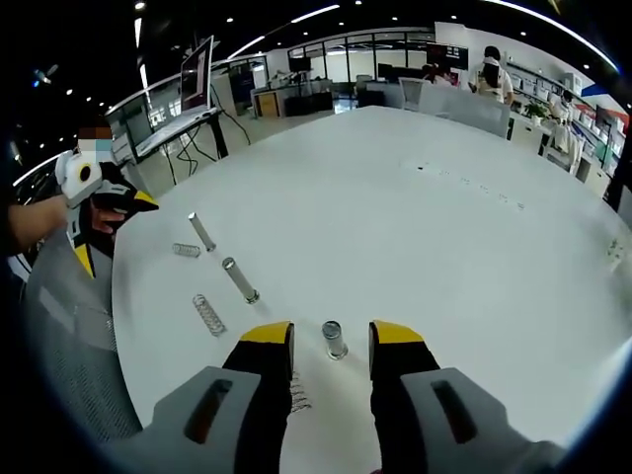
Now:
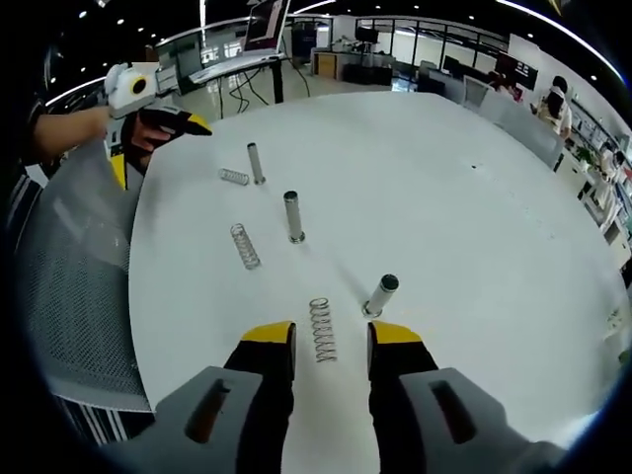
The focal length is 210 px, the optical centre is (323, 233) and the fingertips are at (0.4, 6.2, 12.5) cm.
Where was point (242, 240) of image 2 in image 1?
[205, 310]
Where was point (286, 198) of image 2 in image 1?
[225, 266]
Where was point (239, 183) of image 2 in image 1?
[191, 256]
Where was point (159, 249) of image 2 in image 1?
[138, 332]
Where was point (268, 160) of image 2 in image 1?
[216, 223]
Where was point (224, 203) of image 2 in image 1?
[183, 278]
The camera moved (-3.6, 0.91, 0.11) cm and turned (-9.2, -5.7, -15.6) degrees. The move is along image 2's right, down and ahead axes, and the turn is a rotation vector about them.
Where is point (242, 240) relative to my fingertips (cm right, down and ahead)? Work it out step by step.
Same point in image 1: (205, 310)
Lens distortion: too large to triangulate
Depth ≈ 20.9 cm
Right of the camera ≈ -8.5 cm
Down from the camera ≈ 0.7 cm
Offset = (right, down, depth) − fingertips = (-8.5, 0.7, 20.9) − (0.4, 6.2, 12.5) = (-8.9, -5.5, 8.4) cm
Between the fingers? no
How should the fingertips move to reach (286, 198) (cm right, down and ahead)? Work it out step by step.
Same point in image 1: (225, 266)
Lens distortion: too large to triangulate
Depth ≈ 16.8 cm
Right of the camera = (x − centre x) × depth / focal length = (286 − 323) × 16.8 / 210 = -3.0 cm
Down from the camera = (y − centre y) × depth / focal length = (198 − 233) × 16.8 / 210 = -2.8 cm
Offset = (right, down, depth) − fingertips = (-3.0, -2.8, 16.8) − (0.4, 6.2, 12.5) = (-3.4, -9.0, 4.3) cm
Between the fingers? no
